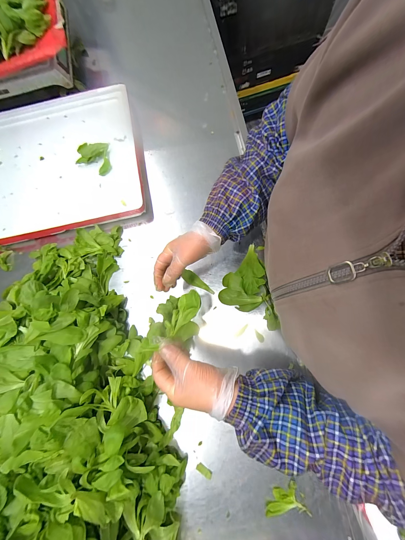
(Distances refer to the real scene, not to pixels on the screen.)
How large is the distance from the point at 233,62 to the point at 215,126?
3.309 feet

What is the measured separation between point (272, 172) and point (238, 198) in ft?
0.22

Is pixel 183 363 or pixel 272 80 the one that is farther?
pixel 272 80

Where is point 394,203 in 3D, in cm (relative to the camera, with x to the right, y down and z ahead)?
(13.4, -4.6, 15.0)

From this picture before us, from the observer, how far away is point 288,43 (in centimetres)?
119.3

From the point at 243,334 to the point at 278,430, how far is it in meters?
0.22

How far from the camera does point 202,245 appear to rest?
341mm

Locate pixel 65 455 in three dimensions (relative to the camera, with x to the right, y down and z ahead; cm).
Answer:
(-21.7, 29.5, 34.3)

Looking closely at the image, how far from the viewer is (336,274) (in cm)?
18.7

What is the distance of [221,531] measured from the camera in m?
0.39

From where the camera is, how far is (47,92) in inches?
23.91

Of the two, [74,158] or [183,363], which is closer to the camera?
[183,363]

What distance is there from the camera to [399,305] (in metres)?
0.15

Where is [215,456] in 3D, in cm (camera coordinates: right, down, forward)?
(2.4, 35.8, 41.4)

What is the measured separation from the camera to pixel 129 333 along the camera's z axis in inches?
18.37

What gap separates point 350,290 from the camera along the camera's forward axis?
0.18 metres

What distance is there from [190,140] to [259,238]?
32.6 centimetres

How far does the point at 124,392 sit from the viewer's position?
0.41m

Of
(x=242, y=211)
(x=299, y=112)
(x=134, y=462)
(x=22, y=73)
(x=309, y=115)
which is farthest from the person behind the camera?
(x=22, y=73)

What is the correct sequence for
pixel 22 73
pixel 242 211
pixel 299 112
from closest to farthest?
pixel 299 112
pixel 242 211
pixel 22 73

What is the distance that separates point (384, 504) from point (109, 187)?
758 millimetres

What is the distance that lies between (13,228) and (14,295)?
0.18m

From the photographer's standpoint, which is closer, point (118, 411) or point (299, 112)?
point (299, 112)
